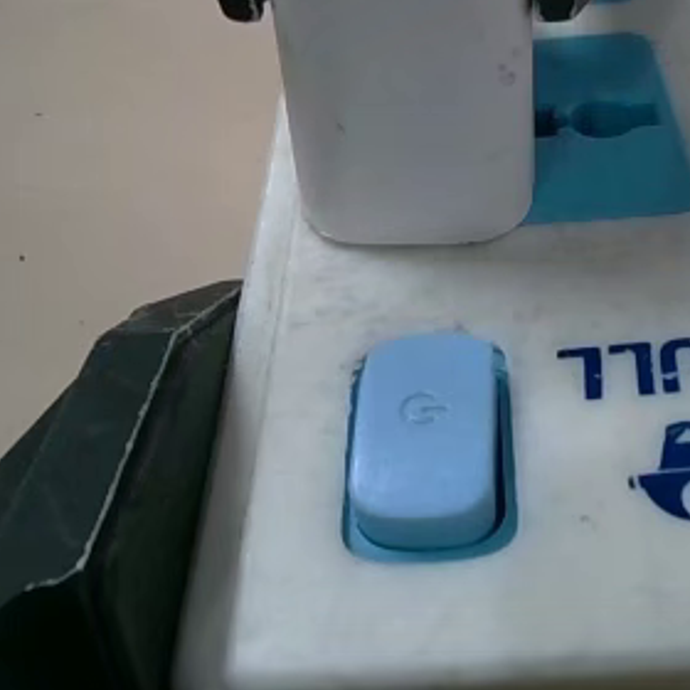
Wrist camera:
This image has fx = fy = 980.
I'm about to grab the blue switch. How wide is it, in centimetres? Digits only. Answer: 1.2
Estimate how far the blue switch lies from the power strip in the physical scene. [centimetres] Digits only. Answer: 1.8
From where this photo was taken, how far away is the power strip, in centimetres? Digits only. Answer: 8.1
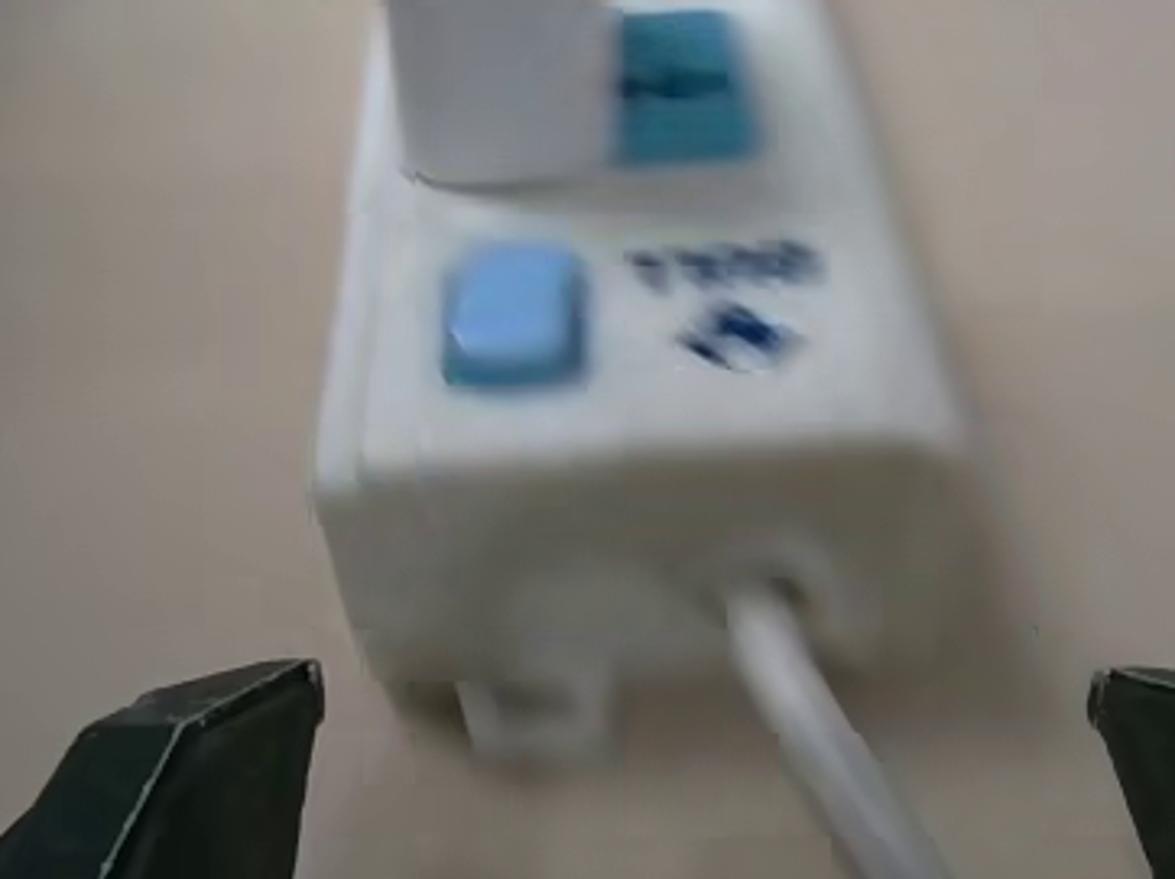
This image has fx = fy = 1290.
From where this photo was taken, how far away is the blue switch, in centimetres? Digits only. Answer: 11.9
